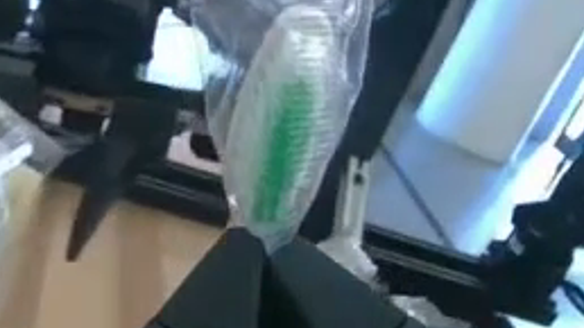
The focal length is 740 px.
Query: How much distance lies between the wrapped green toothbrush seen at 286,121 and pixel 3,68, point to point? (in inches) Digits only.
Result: 10.2
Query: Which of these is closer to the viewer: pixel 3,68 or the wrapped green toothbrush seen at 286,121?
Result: wrapped green toothbrush seen at 286,121
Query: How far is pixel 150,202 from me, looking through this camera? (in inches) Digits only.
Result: 25.9
